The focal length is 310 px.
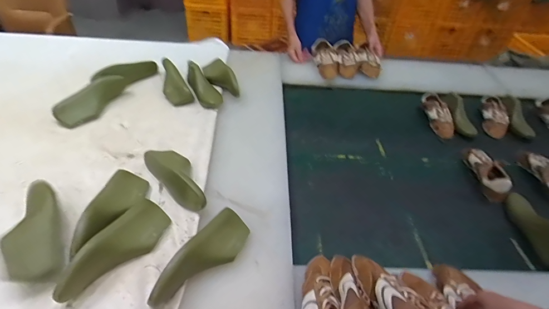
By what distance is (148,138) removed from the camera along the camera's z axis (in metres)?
0.98

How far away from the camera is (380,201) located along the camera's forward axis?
0.93 metres

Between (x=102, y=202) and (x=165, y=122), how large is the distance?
42.1cm

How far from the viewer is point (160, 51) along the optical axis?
59.96 inches

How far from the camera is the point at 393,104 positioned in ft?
4.17

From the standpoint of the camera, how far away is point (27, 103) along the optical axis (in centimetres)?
107.6

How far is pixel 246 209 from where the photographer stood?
0.78 metres

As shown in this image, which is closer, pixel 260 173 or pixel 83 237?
pixel 83 237

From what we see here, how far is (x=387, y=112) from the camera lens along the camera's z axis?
123.2 centimetres

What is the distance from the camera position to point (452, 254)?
2.767ft

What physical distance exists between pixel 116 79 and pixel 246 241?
788mm

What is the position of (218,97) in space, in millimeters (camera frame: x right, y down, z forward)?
(-202, -204, 1130)

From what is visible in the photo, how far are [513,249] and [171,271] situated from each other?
0.89 metres

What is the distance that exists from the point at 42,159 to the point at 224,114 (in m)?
0.54

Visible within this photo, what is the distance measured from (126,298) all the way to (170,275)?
4.48 inches

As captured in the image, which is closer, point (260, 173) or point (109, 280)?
point (109, 280)

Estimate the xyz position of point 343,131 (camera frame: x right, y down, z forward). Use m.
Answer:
(0.256, -0.086, 1.166)

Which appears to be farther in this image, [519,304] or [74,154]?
[74,154]

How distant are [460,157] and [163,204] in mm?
1004

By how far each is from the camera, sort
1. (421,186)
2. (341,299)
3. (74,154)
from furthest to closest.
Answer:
(421,186), (74,154), (341,299)

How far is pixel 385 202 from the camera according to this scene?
928 mm

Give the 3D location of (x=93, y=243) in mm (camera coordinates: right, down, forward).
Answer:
(-360, 177, 622)

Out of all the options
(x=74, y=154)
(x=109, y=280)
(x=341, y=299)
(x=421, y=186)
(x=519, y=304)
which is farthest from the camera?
(x=421, y=186)
